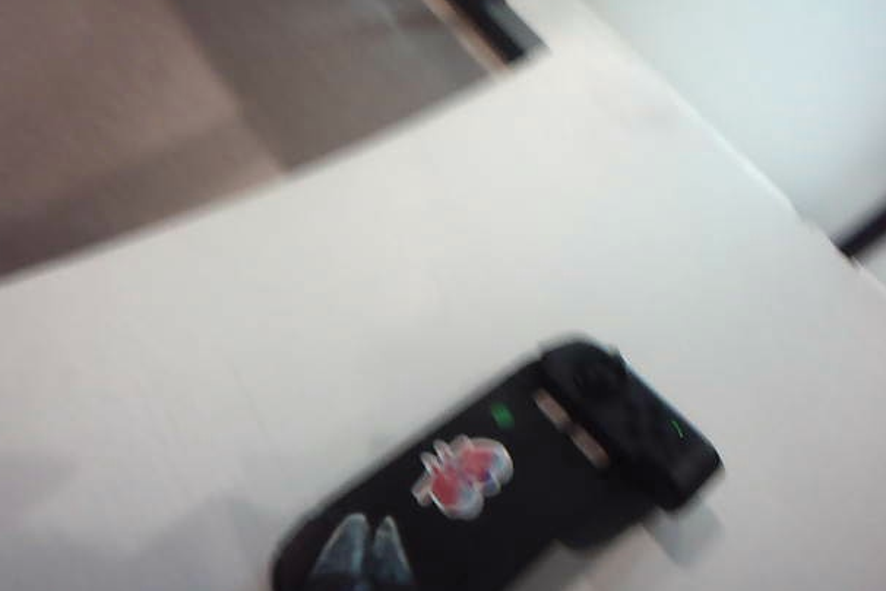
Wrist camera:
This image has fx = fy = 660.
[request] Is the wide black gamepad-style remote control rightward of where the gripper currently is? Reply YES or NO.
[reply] YES
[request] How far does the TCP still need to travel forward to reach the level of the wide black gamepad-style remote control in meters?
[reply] Approx. 0.156 metres
